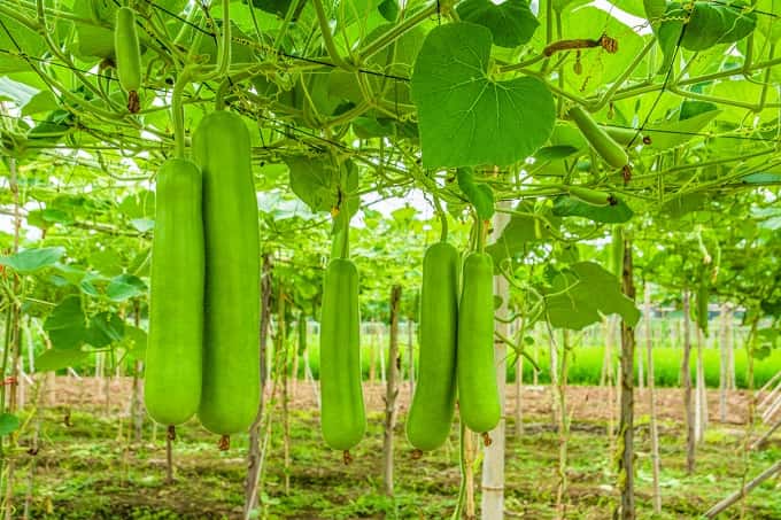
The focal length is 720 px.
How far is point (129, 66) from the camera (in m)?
0.65
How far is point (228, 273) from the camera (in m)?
0.66
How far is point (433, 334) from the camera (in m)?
0.95
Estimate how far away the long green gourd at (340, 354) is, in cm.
91.0
